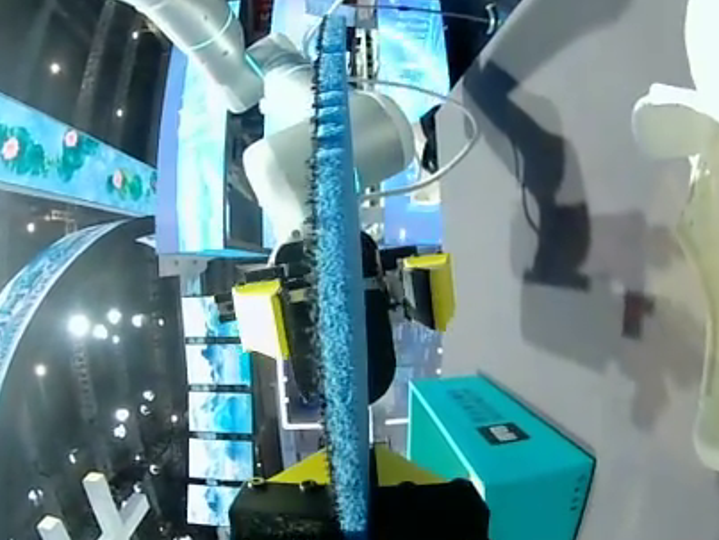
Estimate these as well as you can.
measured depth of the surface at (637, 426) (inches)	10
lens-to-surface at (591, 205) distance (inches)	14
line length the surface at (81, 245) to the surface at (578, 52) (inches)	211
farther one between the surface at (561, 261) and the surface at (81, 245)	surface at (81, 245)
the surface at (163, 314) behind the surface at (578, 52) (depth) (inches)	225
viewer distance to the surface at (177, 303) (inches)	242
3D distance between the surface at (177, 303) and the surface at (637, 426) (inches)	270
